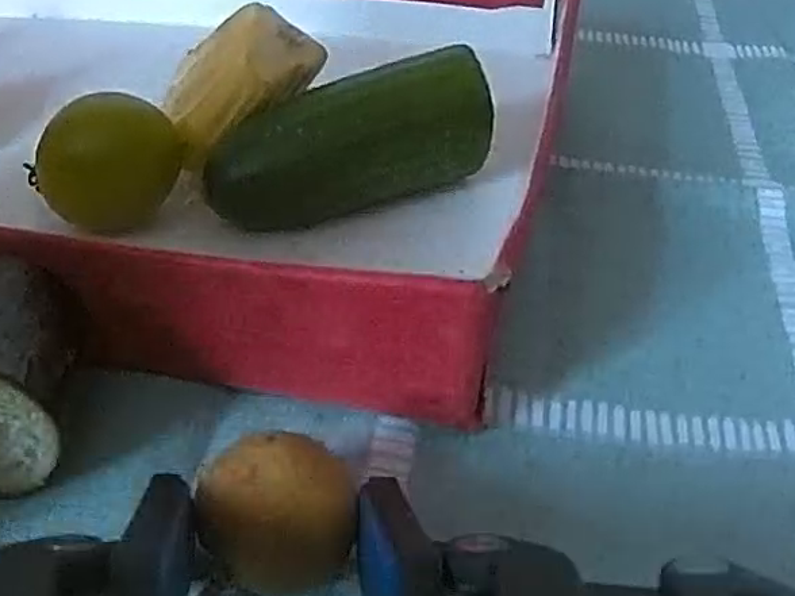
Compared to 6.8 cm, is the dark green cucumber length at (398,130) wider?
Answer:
Nope
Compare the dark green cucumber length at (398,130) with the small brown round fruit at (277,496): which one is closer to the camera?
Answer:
I'd say the small brown round fruit.
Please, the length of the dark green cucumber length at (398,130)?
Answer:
I'd put the dark green cucumber length at (398,130) at 75 mm.
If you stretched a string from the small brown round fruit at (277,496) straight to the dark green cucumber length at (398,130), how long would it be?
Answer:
I get 127 mm.
